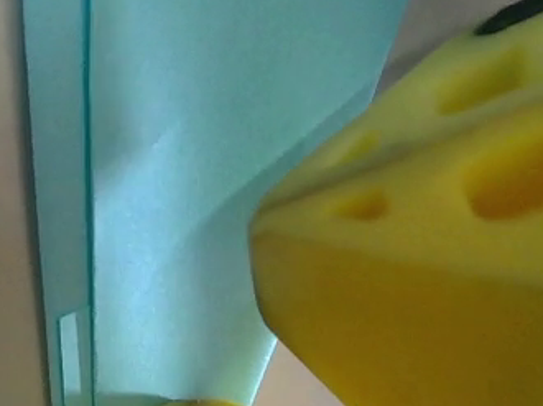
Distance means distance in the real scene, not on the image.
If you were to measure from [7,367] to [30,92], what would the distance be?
31 millimetres

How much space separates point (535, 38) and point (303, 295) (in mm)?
38

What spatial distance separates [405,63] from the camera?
103 mm

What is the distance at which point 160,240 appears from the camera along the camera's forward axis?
0.256 feet

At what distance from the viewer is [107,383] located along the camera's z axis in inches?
3.11

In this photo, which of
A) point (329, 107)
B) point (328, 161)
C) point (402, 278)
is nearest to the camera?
point (402, 278)

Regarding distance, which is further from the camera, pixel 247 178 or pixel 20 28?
pixel 247 178

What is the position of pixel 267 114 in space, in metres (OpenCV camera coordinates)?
(-0.001, -0.012, 0.085)

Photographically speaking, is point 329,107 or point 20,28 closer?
point 20,28

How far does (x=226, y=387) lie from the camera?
95mm

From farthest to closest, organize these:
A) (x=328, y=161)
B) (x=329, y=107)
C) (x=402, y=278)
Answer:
(x=329, y=107)
(x=328, y=161)
(x=402, y=278)

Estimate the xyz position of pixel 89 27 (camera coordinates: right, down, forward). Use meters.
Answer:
(-0.018, -0.018, 0.063)

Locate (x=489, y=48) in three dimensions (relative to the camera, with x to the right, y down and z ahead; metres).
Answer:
(0.024, -0.017, 0.076)

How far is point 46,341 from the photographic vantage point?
0.233 ft

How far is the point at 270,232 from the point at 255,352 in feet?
0.127

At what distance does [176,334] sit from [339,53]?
1.75 inches

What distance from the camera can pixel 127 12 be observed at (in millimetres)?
66

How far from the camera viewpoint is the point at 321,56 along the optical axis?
0.292 feet

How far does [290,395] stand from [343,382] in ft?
0.147

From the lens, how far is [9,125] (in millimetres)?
61

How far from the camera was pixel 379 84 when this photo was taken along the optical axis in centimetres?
10.0
